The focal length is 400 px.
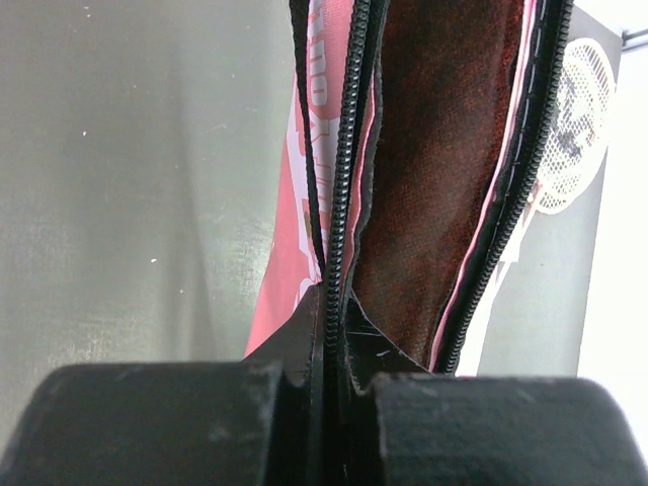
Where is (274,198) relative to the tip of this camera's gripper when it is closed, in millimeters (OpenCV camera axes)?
(-51, -61, 219)

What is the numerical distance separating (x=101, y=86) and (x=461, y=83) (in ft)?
0.888

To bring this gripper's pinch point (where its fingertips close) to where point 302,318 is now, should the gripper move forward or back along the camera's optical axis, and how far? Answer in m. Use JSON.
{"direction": "back", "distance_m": 0.041}

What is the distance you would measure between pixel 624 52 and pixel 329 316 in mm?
882

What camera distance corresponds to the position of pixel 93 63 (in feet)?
0.939

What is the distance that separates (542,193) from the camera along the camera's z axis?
564mm

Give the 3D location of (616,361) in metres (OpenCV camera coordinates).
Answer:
(0.500, 0.206, 0.681)

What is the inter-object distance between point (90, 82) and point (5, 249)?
13.3 cm

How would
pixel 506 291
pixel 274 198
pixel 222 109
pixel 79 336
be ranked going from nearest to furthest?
pixel 79 336 < pixel 222 109 < pixel 274 198 < pixel 506 291

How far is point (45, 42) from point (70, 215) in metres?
0.120

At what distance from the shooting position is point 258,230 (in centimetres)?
36.3

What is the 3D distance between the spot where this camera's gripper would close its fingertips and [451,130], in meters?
0.074

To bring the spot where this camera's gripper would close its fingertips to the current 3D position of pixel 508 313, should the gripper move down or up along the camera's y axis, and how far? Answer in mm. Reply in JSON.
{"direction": "down", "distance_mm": 81}

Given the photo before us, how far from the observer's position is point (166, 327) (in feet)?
1.083

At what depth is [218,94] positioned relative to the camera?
0.333 m

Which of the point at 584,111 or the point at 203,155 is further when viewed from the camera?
the point at 584,111

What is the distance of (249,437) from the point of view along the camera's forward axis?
0.032 m

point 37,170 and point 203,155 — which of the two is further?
point 203,155

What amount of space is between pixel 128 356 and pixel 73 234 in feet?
0.346

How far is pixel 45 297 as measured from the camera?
0.285 m

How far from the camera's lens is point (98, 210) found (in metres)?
0.297

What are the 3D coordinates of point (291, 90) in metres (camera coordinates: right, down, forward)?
(-0.035, -0.142, 0.366)

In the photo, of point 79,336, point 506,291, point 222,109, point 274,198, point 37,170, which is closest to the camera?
point 37,170

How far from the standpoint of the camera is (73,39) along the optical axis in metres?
0.279

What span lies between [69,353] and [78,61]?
216mm

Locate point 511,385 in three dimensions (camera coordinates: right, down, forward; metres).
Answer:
(0.015, 0.012, 0.033)

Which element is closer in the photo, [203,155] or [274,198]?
[203,155]
